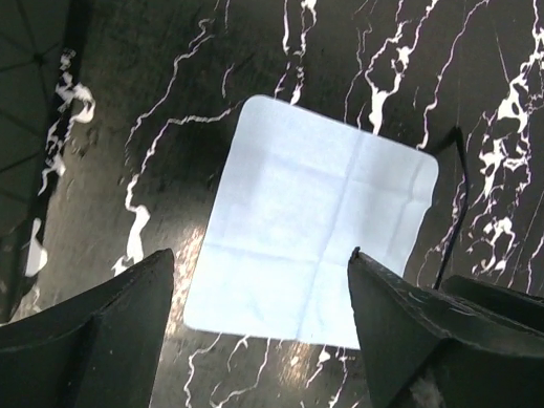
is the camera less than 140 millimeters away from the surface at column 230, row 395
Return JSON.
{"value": false}
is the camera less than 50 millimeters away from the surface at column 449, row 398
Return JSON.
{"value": false}
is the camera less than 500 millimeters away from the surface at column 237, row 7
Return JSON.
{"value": true}
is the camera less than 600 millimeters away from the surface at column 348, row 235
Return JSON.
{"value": true}
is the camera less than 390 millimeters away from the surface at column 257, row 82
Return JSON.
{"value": true}
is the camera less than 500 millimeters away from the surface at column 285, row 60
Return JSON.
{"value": true}
